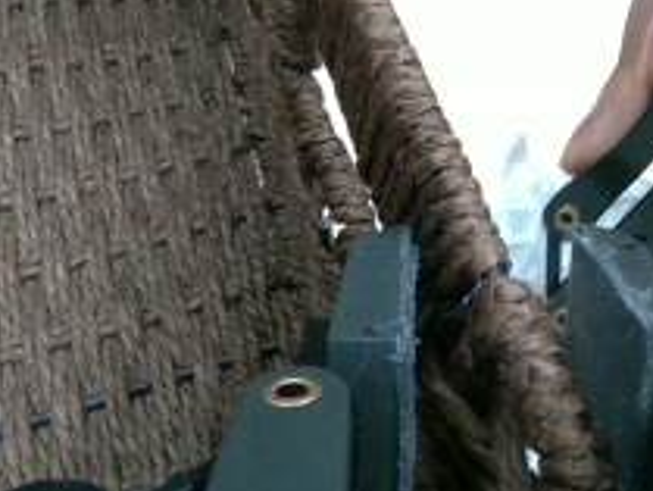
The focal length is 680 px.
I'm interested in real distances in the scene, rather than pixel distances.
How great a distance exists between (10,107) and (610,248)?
0.21m

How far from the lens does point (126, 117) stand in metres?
0.24

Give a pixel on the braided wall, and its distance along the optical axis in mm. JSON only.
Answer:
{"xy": [410, 126], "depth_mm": 105}

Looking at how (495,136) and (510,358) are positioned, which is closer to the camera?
(510,358)

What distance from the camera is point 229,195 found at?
22.5 centimetres

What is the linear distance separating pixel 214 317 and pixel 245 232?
0.094 ft

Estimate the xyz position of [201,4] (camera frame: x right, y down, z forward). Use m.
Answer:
(-0.044, -0.088, 0.256)

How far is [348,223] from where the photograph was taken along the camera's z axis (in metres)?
0.14

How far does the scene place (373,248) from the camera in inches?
3.81

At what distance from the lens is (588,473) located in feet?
0.23

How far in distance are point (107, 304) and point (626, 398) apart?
6.57 inches

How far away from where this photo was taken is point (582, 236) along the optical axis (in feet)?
0.31

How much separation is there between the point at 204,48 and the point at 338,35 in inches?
4.74

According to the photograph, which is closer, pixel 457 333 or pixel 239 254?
pixel 457 333

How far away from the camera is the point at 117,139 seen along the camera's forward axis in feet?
0.77

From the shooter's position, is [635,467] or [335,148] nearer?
[635,467]

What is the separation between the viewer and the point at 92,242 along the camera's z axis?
21.7cm

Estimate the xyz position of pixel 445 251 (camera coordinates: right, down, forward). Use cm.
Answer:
(1.7, 0.1, 9.5)
